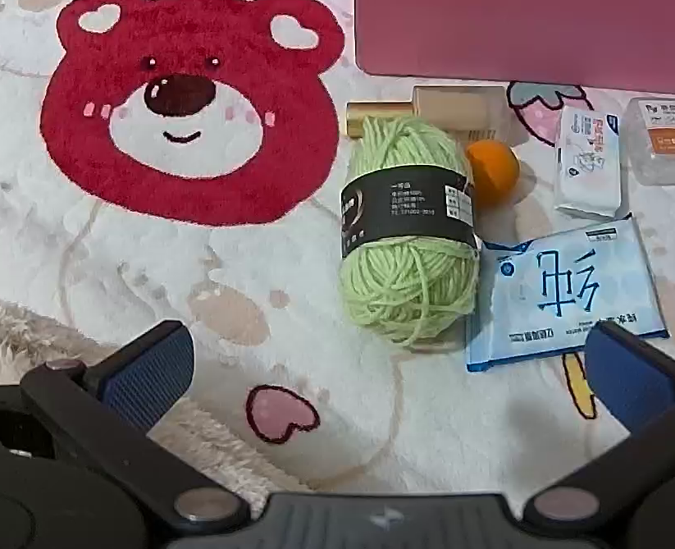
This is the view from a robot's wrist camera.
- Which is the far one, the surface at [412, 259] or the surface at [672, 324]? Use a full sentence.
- Between the surface at [412, 259] and the surface at [672, 324], the more distant from the lens is the surface at [672, 324].
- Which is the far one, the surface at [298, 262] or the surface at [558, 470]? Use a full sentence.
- Between the surface at [298, 262] and the surface at [558, 470], the more distant from the lens is the surface at [298, 262].
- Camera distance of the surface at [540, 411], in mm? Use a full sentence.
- Relative to the camera, the surface at [540, 411] sits at a depth of 327 mm.
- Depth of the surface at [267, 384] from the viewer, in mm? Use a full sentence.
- The image puts the surface at [267, 384] at a depth of 333 mm.
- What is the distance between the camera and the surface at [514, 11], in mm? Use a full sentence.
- From where the picture was taken, the surface at [514, 11] is about 355 mm away.
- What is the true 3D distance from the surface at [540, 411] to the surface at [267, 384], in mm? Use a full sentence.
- The real-world distance between the surface at [540, 411] and the surface at [267, 384] is approximately 152 mm.
